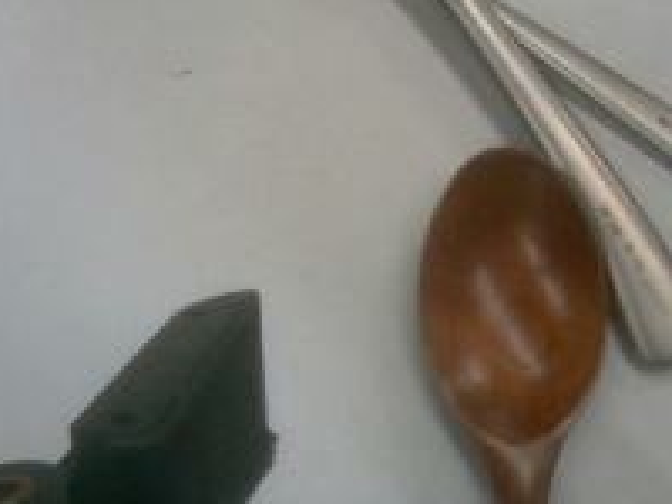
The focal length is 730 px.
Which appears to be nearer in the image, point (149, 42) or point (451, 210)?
point (451, 210)

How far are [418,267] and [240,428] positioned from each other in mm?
93

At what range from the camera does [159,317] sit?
181 millimetres

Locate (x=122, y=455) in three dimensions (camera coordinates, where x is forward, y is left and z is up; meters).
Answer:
(0.068, 0.019, -0.019)

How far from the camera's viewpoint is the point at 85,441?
0.230 ft

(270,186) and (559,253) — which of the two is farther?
(270,186)

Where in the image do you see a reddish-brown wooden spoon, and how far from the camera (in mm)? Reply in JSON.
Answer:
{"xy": [515, 324], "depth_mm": 152}

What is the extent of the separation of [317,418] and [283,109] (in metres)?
0.081

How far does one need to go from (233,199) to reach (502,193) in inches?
2.71

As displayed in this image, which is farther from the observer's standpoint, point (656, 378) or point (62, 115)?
point (62, 115)

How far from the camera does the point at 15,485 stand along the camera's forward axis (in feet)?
0.226

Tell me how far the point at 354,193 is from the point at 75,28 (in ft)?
0.310

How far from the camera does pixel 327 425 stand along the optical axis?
0.546 feet

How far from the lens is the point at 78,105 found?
0.675 ft

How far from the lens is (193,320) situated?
94mm

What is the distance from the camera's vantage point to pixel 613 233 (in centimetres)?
16.5

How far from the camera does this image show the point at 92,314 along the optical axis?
7.25 inches

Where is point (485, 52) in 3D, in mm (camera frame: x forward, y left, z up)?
(184, -38, 50)
